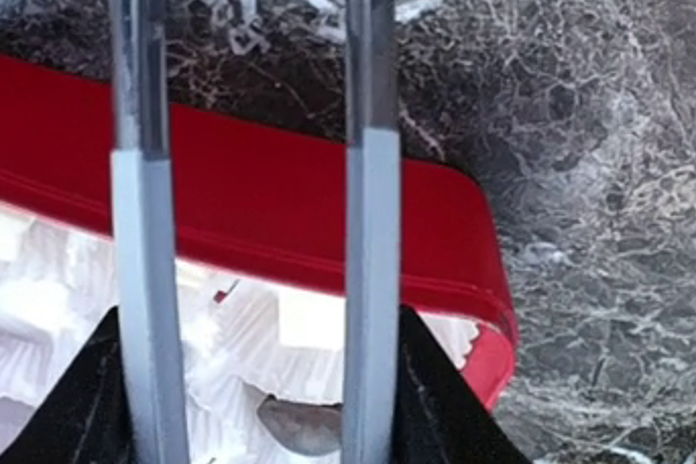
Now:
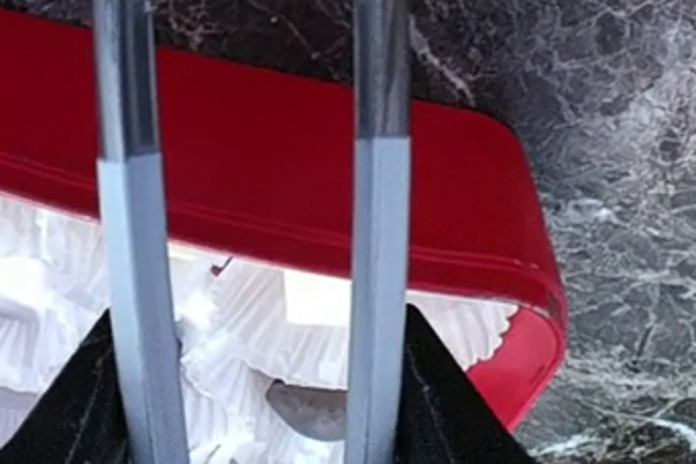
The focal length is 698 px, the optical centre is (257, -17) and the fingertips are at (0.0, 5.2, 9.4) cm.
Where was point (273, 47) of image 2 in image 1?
[276, 108]
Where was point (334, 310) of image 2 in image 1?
[321, 333]
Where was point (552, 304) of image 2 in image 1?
[504, 324]
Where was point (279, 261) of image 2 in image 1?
[277, 280]
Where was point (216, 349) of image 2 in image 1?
[217, 366]
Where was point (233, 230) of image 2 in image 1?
[236, 254]
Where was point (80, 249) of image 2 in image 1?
[100, 275]
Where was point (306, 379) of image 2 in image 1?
[295, 395]
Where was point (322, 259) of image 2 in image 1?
[315, 279]
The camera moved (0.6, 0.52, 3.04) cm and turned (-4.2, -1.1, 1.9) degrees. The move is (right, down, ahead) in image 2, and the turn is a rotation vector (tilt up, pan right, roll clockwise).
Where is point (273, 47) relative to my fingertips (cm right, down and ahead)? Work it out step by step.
Same point in image 1: (276, 108)
Lens distortion: small
Without the rotation = (276, 108) rotated by (4.2, 1.1, -1.9) degrees = (292, 55)
Shift in x = 292 - 273 = 19 px
Pixels from centre = 292 - 257 = 35 px
Depth = (focal length * move right - pixels from centre * move ahead) / shift = (698 * 0.6 - 35 * 3.04) / 19 = (418.8 - 106.4) / 19 = 312.4 / 19 = 16.4 cm
Right of the camera = (x - centre x) * depth / focal length = (273 - 257) * 16.4 / 698 = 0.4 cm
Down from the camera = (y - centre y) * depth / focal length = (47 - (-17)) * 16.4 / 698 = 1.5 cm
From the fingertips = (right, down, depth) - fingertips = (0.4, 1.5, 16.4) - (0.0, 5.2, 9.4) = (0.4, -3.7, 7.0) cm
Between the fingers? no
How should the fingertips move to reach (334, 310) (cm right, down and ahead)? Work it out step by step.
Same point in image 1: (321, 333)
Lens distortion: too large to triangulate
Depth ≈ 16.8 cm
Right of the camera ≈ 2.0 cm
Down from the camera ≈ 8.5 cm
From the fingertips = (right, down, depth) - fingertips = (2.0, 8.5, 16.8) - (0.0, 5.2, 9.4) = (2.0, 3.3, 7.4) cm
Between the fingers? no
